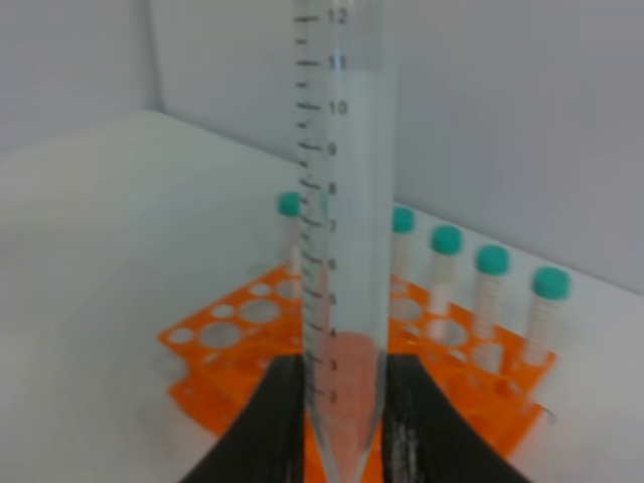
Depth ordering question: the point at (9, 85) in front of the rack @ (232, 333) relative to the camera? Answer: No.
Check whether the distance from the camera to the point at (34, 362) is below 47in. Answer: Yes.
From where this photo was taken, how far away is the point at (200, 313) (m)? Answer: ~0.51m.
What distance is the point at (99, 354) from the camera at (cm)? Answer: ~49cm.
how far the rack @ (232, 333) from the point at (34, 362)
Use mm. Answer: ~155mm.
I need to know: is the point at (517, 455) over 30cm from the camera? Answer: Yes.
